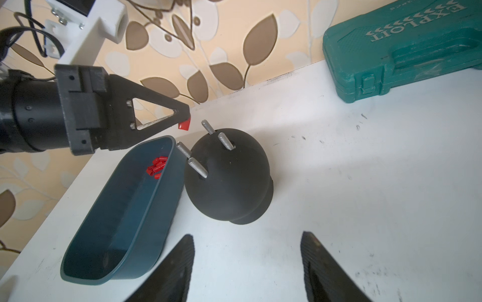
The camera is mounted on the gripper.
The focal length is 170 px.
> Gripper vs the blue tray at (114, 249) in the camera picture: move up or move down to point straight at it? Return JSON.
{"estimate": "down"}
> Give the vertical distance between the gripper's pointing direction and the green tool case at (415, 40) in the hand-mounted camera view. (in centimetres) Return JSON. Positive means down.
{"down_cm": -11.0}
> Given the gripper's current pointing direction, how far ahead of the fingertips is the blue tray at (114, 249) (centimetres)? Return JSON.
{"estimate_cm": 15.0}
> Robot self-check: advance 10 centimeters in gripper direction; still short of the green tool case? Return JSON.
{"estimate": true}
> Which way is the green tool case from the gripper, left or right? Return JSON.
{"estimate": "right"}
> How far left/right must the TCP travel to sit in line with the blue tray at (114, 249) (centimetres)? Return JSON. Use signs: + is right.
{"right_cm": -26.1}
